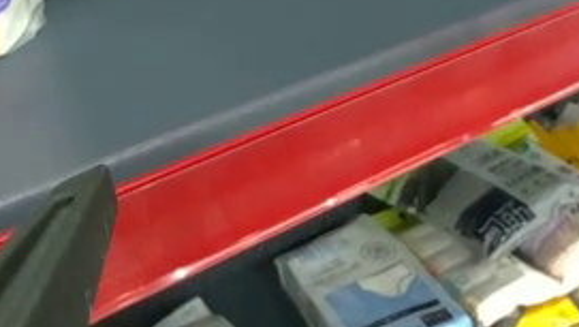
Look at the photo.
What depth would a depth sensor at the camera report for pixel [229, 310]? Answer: 28.3 in
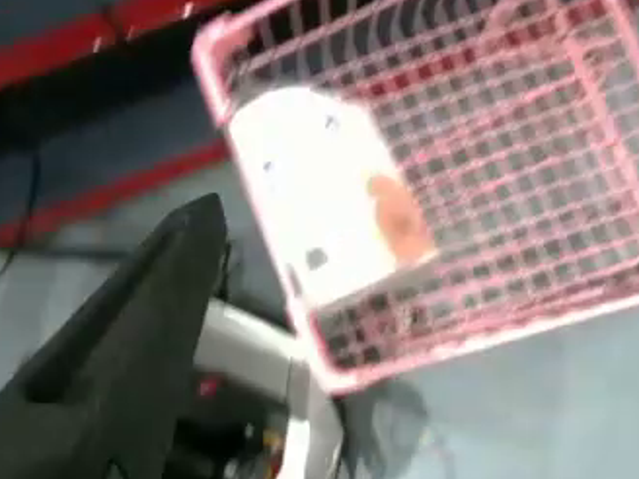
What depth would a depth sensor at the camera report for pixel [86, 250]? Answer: 50.0 in
